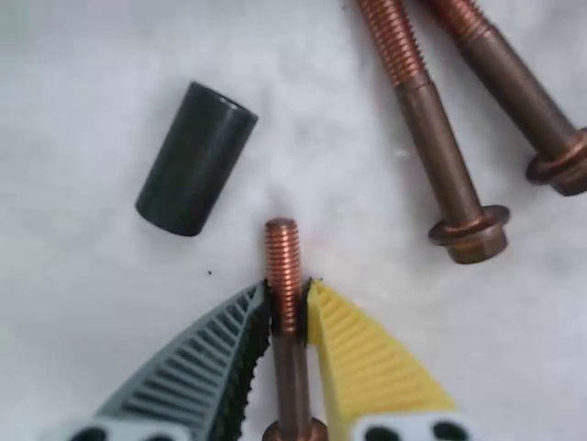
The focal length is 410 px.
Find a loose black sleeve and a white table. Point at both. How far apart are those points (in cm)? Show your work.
Loose black sleeve: at (194, 159), depth: about 10.0 cm
White table: at (74, 304), depth: about 12.5 cm
Difference in the image plane: about 5.8 cm
Depth difference = 12.5 - 10.0 = 2.5 cm
Straight-line distance = sqrt(difference in the image plane^2 + depth difference^2) = sqrt(5.8^2 + 2.5^2) = 6.3 cm
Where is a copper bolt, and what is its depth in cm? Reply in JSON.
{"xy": [282, 253], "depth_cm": 11.4}
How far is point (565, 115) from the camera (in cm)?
10.4
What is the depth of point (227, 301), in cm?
11.2
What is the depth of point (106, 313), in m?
0.125
